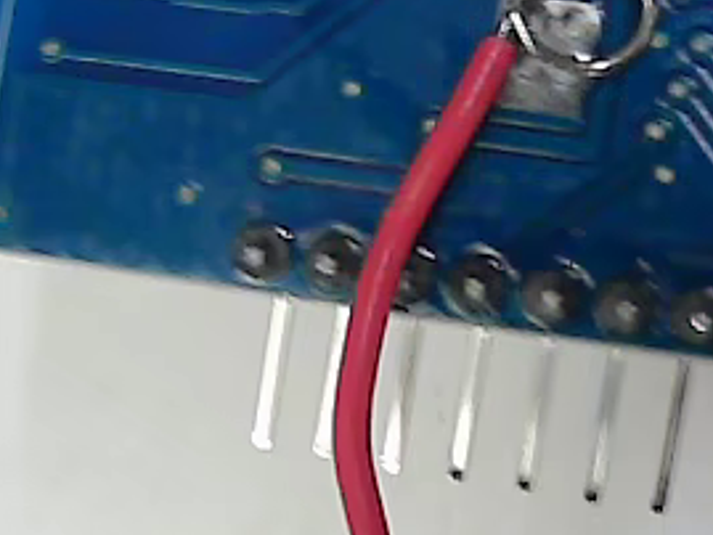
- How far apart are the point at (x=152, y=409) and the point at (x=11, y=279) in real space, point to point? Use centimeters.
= 2.5
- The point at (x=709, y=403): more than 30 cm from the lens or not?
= no
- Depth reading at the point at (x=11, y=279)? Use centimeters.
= 22.7
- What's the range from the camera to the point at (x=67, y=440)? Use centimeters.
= 22.6
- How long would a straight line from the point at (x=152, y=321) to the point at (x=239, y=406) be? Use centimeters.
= 1.5
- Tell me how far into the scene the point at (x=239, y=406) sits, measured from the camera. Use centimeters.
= 22.2
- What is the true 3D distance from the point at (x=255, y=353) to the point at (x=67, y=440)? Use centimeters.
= 2.7
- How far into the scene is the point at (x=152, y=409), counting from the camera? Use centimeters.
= 22.4
